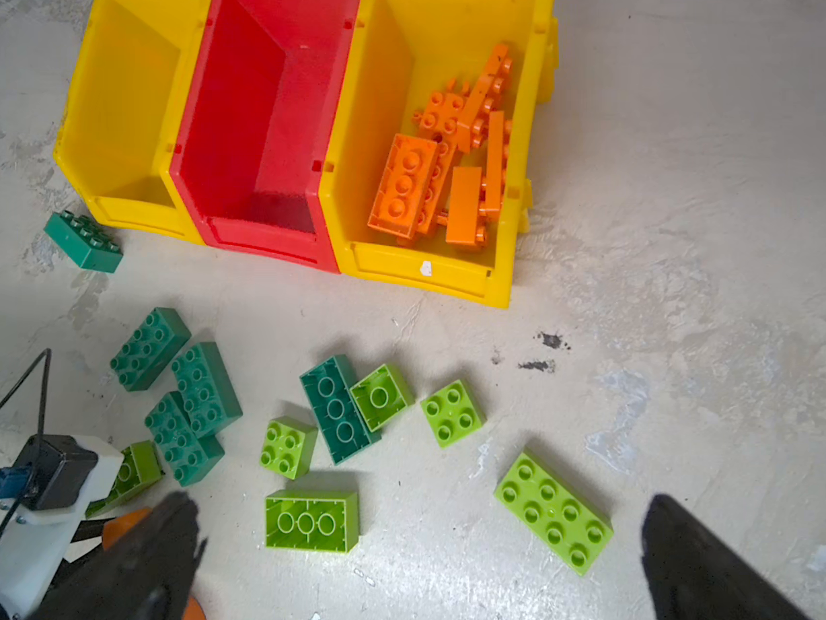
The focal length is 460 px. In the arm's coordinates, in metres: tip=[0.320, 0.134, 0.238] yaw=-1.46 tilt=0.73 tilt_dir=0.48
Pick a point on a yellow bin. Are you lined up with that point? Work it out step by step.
Yellow bin: at (434, 19)
Going straight down, the gripper lands at: (518, 422)
Offset right in the picture ~ -0.037 m
Offset up in the picture ~ 0.247 m
Picture right, in the arm's axes = (cos(yaw), sin(yaw)) = (cos(-1.46), sin(-1.46)) = (0.111, -0.994)
Picture up, in the arm's axes = (-sin(yaw), cos(yaw)) = (0.994, 0.111)
Move = offset right * picture right + offset up * picture up = -0.037 * (0.111, -0.994) + 0.247 * (0.994, 0.111) = (0.241, 0.064) m
Goal = tip + move = (0.320, 0.134) + (0.241, 0.064) = (0.561, 0.198) m
Length of the move = sqrt(0.241**2 + 0.064**2) = 0.249 m
Lined up (within 0.02 m)? 0.249 >= 0.02, so no
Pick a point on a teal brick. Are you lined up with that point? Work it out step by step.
Teal brick: at (146, 353)
Going straight down, the gripper lands at: (518, 422)
Offset right in the picture ~ -0.297 m
Offset up in the picture ~ 0.047 m
Picture right, in the arm's axes = (cos(yaw), sin(yaw)) = (cos(-1.46), sin(-1.46)) = (0.111, -0.994)
Picture up, in the arm's axes = (-sin(yaw), cos(yaw)) = (0.994, 0.111)
Move = offset right * picture right + offset up * picture up = -0.297 * (0.111, -0.994) + 0.047 * (0.994, 0.111) = (0.014, 0.300) m
Goal = tip + move = (0.320, 0.134) + (0.014, 0.300) = (0.334, 0.434) m
Length of the move = sqrt(0.014**2 + 0.300**2) = 0.300 m
Lined up (within 0.02 m)? 0.300 >= 0.02, so no
